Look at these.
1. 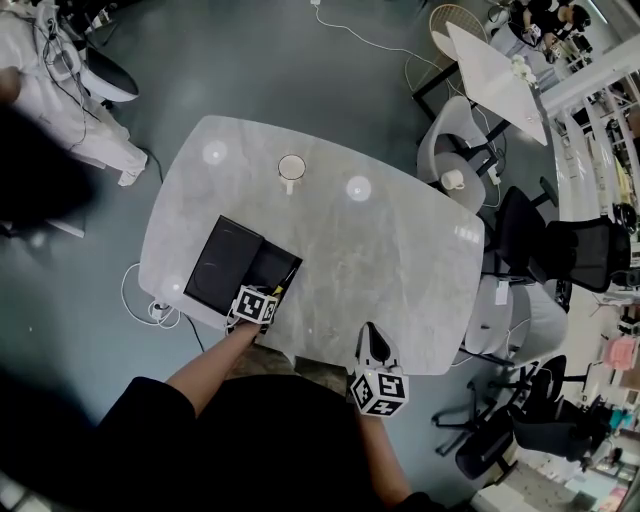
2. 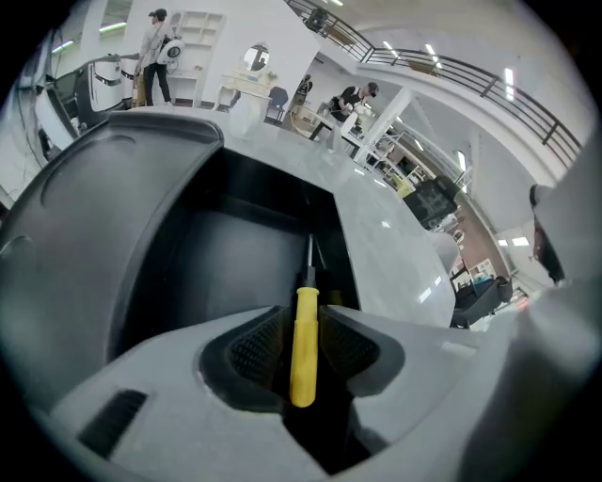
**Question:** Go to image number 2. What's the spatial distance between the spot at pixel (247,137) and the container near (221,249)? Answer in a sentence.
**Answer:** The distance from the spot at pixel (247,137) to the container near (221,249) is 257 mm.

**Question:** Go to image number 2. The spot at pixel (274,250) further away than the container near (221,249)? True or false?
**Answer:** True.

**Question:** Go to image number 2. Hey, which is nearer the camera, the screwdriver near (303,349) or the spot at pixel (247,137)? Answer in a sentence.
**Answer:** Looking at the screwdriver near (303,349) and the spot at pixel (247,137), what sits nearer the lens is the screwdriver near (303,349).

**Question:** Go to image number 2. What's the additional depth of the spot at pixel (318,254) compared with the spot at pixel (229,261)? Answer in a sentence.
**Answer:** From the camera, the spot at pixel (318,254) is more distant than the spot at pixel (229,261) by 36 mm.

